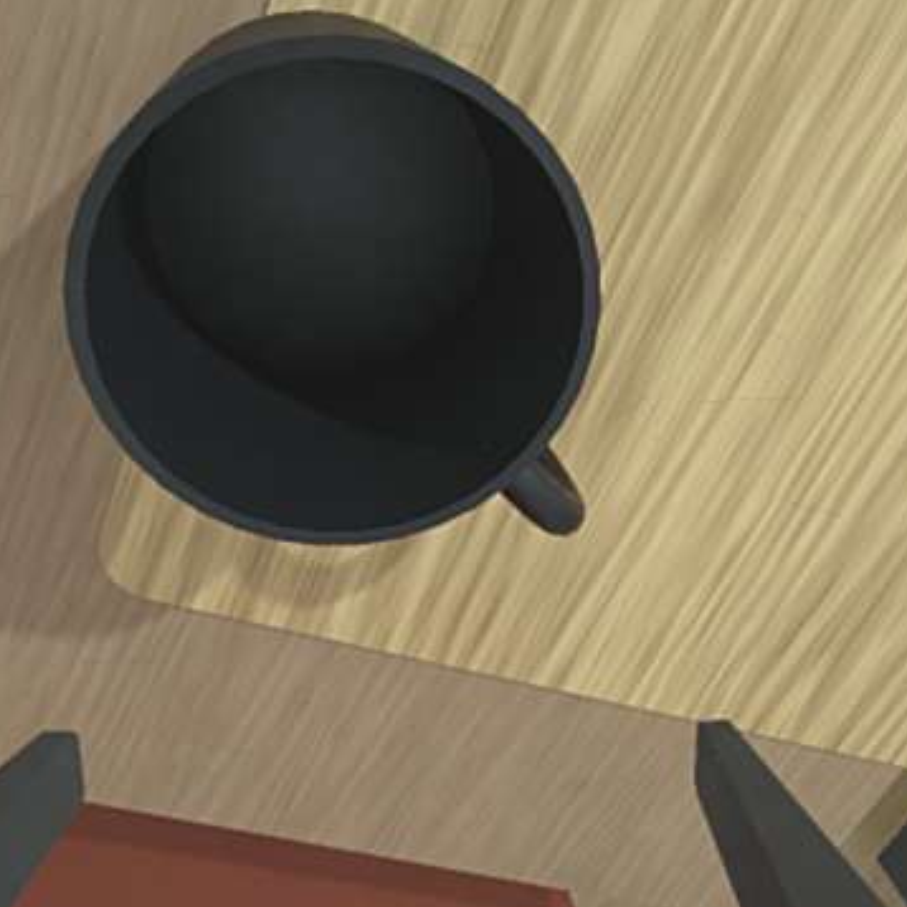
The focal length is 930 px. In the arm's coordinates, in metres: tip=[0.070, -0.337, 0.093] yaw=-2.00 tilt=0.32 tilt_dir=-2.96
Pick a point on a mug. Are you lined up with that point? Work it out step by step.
Mug: pixel (335, 287)
Going straight down, the gripper lands at: (325, 306)
Offset right in the picture ≈ 0.003 m
Offset up in the picture ≈ 0.005 m
Picture right, in the arm's axes = (cos(yaw), sin(yaw)) = (cos(-2.00), sin(-2.00)) = (-0.416, -0.909)
Picture up, in the arm's axes = (-sin(yaw), cos(yaw)) = (0.909, -0.416)
Move = offset right × picture right + offset up × picture up = 0.003 × (-0.416, -0.909) + 0.005 × (0.909, -0.416) = (0.003, -0.005) m
Target = tip + move = (0.070, -0.337) + (0.003, -0.005) = (0.073, -0.342) m
Distance to move = √(0.003² + (-0.005)²) = 0.006 m
Lined up (within 0.02 m)? 0.006 < 0.02, so yes
